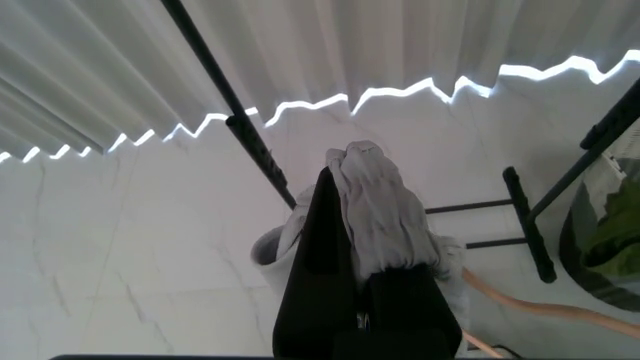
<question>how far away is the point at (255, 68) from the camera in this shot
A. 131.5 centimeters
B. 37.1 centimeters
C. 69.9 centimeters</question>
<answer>A.</answer>
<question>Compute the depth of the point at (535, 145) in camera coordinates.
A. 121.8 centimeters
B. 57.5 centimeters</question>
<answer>A.</answer>
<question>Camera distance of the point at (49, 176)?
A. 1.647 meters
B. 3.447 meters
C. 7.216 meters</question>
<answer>A.</answer>
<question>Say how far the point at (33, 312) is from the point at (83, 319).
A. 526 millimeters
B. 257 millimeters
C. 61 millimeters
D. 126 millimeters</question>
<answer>B.</answer>
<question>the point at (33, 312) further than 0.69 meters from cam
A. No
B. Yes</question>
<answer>B.</answer>
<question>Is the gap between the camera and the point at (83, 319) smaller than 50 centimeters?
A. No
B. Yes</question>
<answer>A.</answer>
